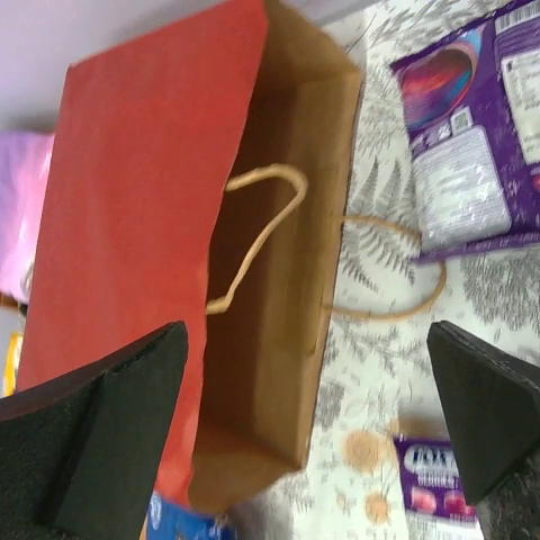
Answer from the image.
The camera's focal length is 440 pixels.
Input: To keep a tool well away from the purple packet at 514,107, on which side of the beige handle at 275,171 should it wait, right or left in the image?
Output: Left
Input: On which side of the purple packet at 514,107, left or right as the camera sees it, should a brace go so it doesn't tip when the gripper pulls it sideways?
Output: Left
